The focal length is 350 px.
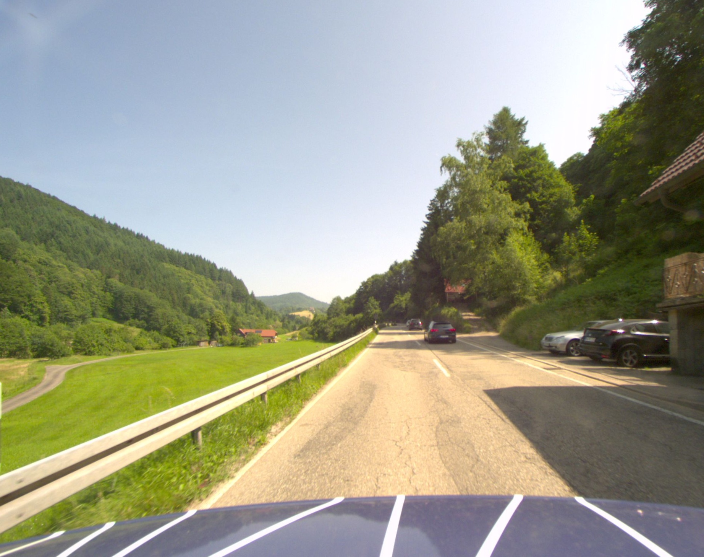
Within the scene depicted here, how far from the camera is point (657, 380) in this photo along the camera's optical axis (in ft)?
28.1

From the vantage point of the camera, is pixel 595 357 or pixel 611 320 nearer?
pixel 595 357

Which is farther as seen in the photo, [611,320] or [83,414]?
[83,414]

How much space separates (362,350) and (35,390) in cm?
6486

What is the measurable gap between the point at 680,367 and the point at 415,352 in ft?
36.9

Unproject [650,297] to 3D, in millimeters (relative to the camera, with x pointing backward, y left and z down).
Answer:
(-13743, -13403, 745)

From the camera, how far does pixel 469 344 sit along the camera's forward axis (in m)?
22.7

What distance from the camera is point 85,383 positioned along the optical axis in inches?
2537

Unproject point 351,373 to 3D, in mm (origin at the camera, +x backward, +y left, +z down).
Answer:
(-11181, -81, 3087)

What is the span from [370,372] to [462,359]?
5.03m

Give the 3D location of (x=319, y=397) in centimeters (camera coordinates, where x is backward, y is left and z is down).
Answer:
(-781, 67, 270)

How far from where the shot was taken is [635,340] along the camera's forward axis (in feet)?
30.4

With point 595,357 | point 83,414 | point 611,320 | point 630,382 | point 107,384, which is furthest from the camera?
point 107,384

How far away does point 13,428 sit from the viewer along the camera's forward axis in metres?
36.8

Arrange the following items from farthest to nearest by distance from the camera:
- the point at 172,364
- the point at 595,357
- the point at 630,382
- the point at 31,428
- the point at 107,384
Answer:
the point at 172,364 → the point at 107,384 → the point at 31,428 → the point at 595,357 → the point at 630,382

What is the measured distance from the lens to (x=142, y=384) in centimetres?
6024

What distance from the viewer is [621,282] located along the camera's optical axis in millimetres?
18347

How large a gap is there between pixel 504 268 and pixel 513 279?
3.08m

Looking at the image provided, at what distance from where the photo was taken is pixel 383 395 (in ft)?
25.0

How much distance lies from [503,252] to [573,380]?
27.1 metres

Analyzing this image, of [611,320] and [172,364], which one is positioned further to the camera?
[172,364]

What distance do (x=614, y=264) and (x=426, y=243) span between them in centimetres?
3766

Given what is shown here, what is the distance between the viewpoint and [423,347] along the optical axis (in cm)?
2041
